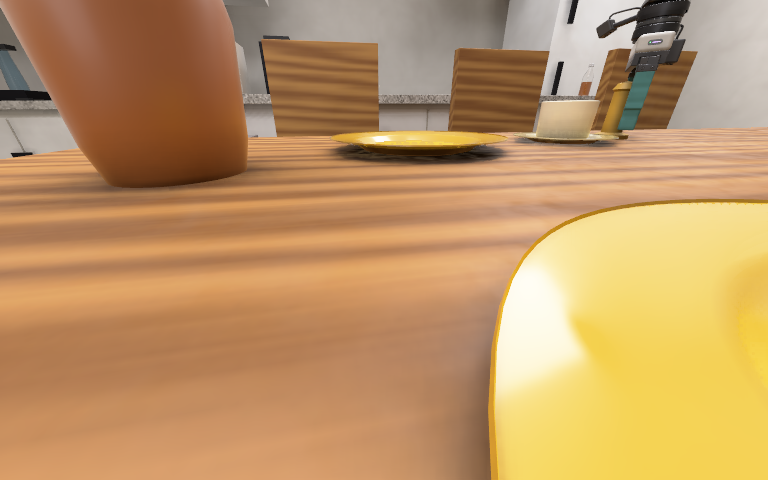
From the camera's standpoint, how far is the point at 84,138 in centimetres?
19.2

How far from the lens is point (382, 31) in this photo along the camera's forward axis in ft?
9.076

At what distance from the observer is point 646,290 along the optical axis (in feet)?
0.200

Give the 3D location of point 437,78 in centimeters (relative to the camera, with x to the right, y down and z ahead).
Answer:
(60.1, -181.4, 304.3)

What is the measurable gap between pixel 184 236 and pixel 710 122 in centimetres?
475.5

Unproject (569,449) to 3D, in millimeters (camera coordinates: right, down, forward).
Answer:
(21, 24, 31)

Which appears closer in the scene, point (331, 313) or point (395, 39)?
point (331, 313)

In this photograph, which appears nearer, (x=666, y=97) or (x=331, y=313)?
(x=331, y=313)

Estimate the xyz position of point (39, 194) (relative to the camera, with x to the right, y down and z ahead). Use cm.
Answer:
(-24.9, -3.3, 19.6)

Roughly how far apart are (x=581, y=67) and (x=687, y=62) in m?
1.262

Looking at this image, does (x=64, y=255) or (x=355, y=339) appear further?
(x=64, y=255)

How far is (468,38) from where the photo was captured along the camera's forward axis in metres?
2.934

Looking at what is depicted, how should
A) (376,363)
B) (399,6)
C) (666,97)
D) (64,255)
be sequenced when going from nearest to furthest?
(376,363)
(64,255)
(666,97)
(399,6)

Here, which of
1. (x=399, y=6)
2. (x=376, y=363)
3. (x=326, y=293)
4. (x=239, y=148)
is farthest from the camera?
(x=399, y=6)

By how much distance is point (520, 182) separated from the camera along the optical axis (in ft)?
0.725

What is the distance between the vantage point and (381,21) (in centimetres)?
273.0

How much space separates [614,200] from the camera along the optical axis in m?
0.175

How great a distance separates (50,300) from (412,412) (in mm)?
115

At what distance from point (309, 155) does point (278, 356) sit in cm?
34.1

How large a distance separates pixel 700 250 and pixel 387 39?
11.240 ft

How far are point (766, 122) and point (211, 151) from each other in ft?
14.882

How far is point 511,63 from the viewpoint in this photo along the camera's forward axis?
122.7 centimetres

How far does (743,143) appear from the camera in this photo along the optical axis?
468 millimetres
